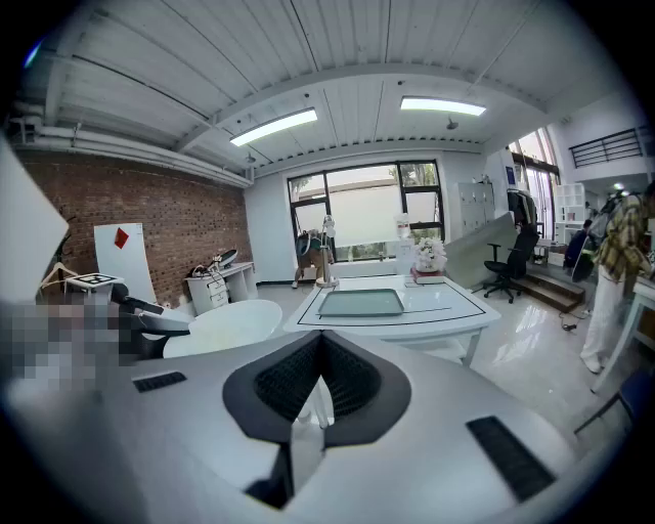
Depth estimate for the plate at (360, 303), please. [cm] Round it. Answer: 66 cm from the camera.
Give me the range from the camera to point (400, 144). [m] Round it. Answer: Around 2.58 m.
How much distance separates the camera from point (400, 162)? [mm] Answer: The camera is 2987 mm from point (400, 162).
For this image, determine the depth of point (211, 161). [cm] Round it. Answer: 246 cm or so.
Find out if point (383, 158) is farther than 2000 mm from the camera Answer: yes
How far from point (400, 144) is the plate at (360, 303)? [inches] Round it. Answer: That's roughly 137 in.
